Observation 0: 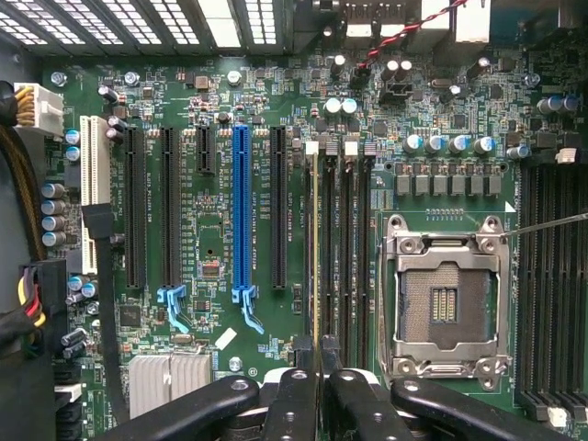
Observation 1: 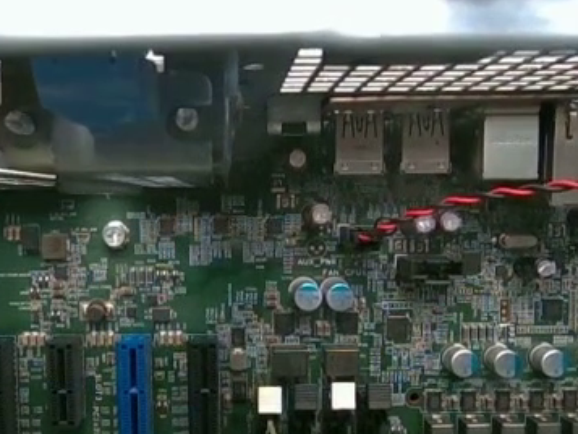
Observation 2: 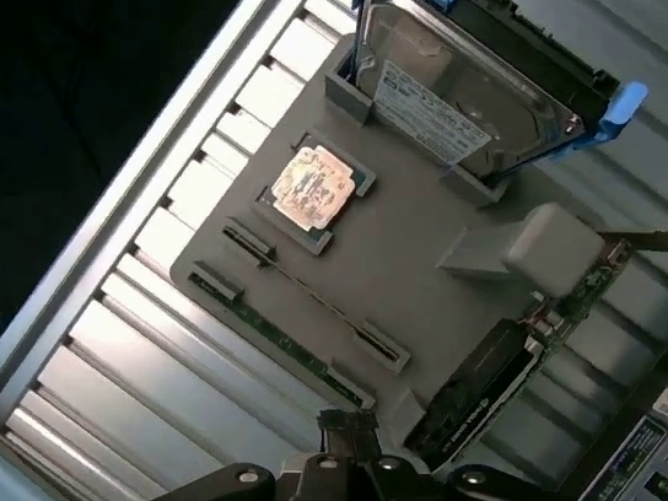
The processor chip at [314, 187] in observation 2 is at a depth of 12.1 inches.
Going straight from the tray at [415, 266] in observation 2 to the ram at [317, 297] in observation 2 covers 2.8 inches.
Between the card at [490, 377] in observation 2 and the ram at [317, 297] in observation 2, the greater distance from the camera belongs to the ram.
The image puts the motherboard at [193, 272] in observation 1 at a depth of 7.4 inches.
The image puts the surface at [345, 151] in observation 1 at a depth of 6.9 inches.
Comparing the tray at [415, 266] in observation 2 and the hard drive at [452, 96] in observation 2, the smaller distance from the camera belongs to the hard drive.
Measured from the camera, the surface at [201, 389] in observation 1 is 7.1 inches away.
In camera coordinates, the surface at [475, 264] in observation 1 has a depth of 7.7 inches.
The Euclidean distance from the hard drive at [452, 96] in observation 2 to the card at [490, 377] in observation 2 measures 5.6 inches.
